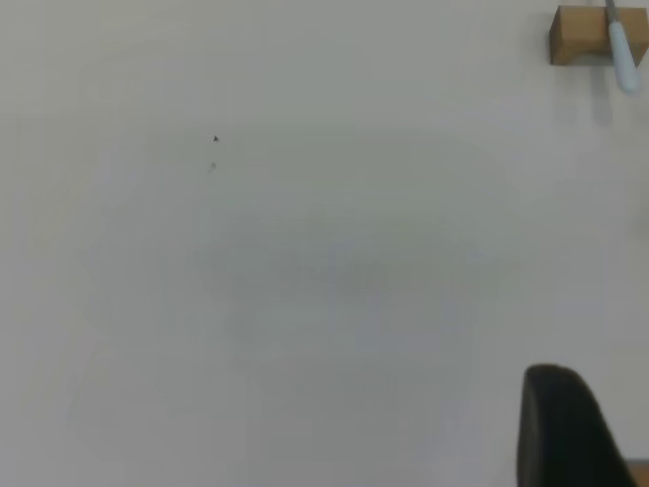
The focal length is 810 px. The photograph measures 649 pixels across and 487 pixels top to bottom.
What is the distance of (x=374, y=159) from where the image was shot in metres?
0.54

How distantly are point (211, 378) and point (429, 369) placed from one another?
127 mm

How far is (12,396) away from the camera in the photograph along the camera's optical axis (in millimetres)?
478

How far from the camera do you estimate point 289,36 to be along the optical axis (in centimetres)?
58.5

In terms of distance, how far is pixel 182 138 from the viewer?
55.0 cm

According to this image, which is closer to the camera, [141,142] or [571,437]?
[571,437]

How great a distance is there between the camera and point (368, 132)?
0.55 metres

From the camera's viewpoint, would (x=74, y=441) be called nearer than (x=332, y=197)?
Yes

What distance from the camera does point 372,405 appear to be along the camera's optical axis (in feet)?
1.53

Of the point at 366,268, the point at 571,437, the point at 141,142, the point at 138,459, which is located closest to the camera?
the point at 571,437

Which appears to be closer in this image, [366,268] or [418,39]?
[366,268]

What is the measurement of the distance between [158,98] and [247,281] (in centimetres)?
15.2

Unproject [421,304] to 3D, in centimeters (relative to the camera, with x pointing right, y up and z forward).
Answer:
(5.9, -3.7, 49.2)

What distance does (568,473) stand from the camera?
92 mm

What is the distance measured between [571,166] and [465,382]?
6.54 inches

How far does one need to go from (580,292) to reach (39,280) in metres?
0.33

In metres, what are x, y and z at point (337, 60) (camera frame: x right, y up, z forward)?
(0.009, 0.130, 0.575)

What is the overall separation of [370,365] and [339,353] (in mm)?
20

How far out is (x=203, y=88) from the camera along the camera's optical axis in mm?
567

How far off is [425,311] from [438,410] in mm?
61

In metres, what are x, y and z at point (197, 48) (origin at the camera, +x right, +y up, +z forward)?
(-0.090, 0.139, 0.582)

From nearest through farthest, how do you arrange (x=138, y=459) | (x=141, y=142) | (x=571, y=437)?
(x=571, y=437), (x=138, y=459), (x=141, y=142)

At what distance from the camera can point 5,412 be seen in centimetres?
47.5
